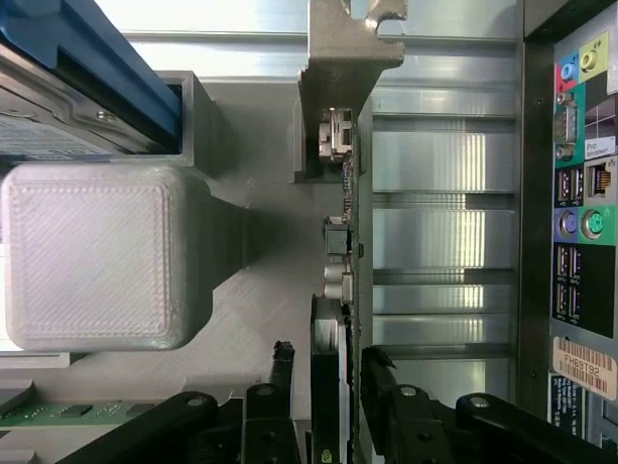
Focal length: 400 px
Which is closer to the camera if you compare the surface at <609, 239> and the surface at <147, 260>?
the surface at <147, 260>
How far is the surface at <422, 428> to the surface at <383, 136>?
15.3 cm
More than 40 cm between the camera and the surface at <384, 149>? True or false?
false
